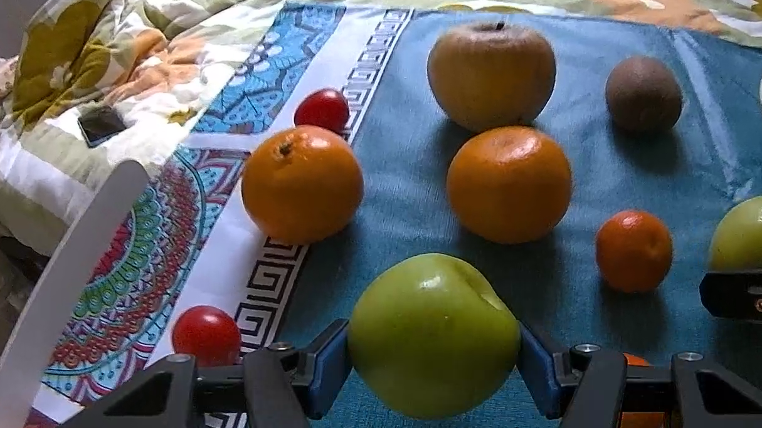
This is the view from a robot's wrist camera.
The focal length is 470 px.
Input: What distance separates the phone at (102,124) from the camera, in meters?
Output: Approximately 0.654m
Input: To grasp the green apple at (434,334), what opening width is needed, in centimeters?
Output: Approximately 4.7cm
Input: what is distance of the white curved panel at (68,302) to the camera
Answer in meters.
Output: Approximately 0.191m
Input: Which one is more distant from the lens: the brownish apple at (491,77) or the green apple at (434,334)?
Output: The brownish apple
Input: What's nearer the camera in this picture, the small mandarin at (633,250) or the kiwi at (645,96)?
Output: The small mandarin
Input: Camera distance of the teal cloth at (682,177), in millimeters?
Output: Approximately 239mm
